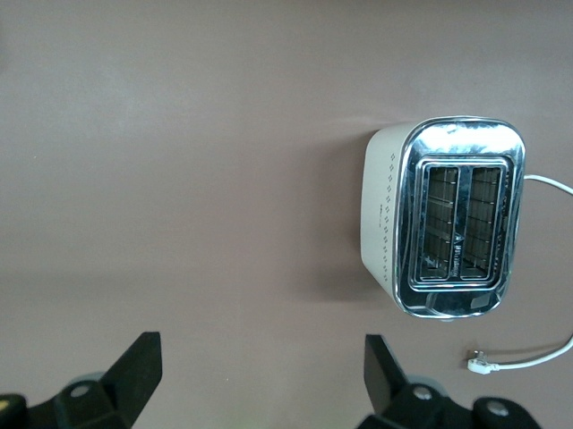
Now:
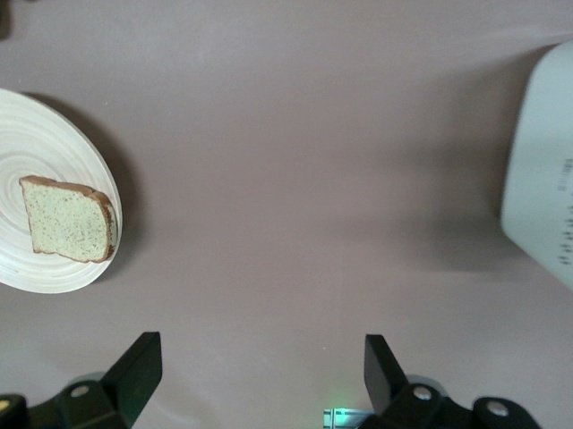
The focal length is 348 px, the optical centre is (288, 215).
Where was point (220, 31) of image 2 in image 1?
[137, 107]
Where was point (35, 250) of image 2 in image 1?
out of view
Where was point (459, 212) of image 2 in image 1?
[331, 250]
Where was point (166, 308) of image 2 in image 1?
[76, 346]
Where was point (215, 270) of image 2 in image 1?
[126, 305]
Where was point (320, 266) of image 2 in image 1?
[221, 300]
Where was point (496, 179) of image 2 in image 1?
[355, 224]
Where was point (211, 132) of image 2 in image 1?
[127, 184]
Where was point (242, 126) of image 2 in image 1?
[153, 179]
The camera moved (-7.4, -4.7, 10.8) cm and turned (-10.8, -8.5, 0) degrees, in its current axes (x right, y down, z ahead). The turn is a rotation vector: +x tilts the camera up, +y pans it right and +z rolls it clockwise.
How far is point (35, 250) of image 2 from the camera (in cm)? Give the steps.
In image 1: out of view, so can't triangulate
Estimated depth ≈ 51.3 cm
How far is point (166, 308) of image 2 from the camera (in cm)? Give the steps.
In image 1: (76, 346)
Lens distortion: small
Corrected for the turn = (76, 346) rotated by (10.8, 8.5, 0) degrees = (149, 269)
Disparity in y = 269 - 308 = -39 px
Pixels from centre = 269 - 215 = 54 px
Depth = (focal length × move down - pixels from centre × move ahead) / disparity = (348 × (-4.7) - 54 × 10.8) / (-39) = (-1635.6 - 583.2) / (-39) = -2218.8 / (-39) = 56.9 cm
